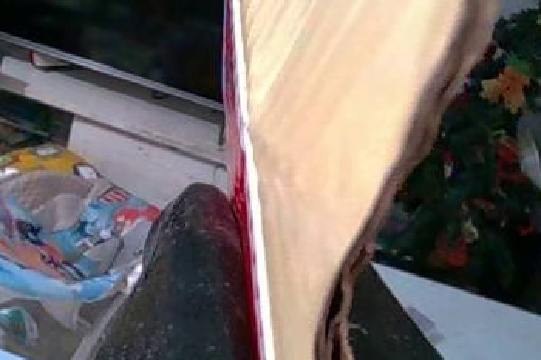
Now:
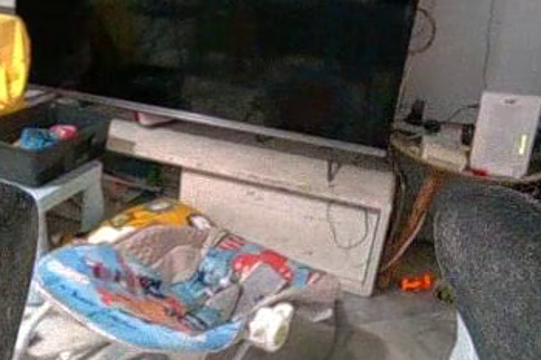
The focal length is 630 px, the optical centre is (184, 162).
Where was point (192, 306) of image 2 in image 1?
[70, 256]
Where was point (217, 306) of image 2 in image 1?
[95, 258]
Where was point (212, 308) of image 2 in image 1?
[90, 259]
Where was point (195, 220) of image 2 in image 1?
[82, 169]
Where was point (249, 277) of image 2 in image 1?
[130, 231]
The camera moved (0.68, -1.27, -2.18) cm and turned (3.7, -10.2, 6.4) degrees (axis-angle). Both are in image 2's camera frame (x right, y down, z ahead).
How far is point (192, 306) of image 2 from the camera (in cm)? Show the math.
In image 1: (70, 256)
Lens distortion: small
Without the rotation = (70, 256) rotated by (-3.7, 10.2, -6.4) degrees = (196, 302)
Disparity in x = 196 - 192 = 4 px, too small to triangulate
Estimated depth: about 125.3 cm
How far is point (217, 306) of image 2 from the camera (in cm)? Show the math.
In image 1: (95, 258)
Lens distortion: small
Without the rotation = (95, 258) rotated by (-3.7, 10.2, -6.4) degrees = (221, 302)
Disparity in x = 221 - 217 = 4 px, too small to triangulate
Estimated depth: about 128.4 cm
